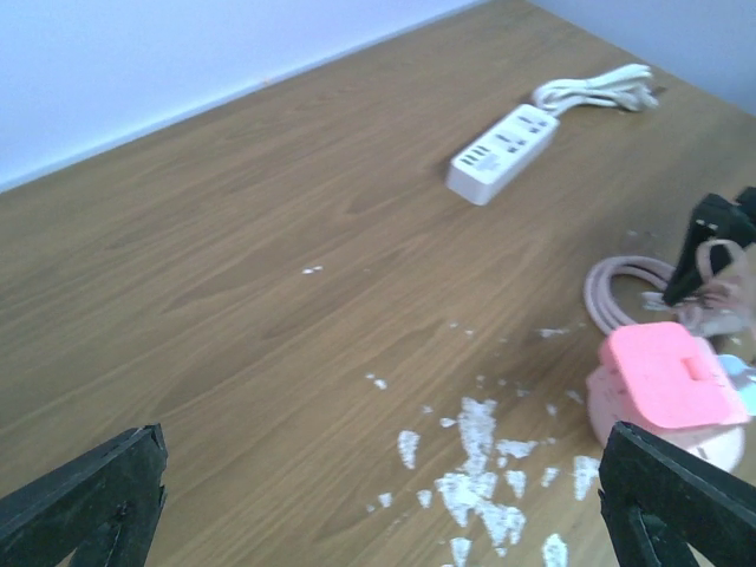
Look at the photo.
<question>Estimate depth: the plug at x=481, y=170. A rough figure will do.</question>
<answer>Its depth is about 19 in.</answer>
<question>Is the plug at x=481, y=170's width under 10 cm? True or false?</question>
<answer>true</answer>
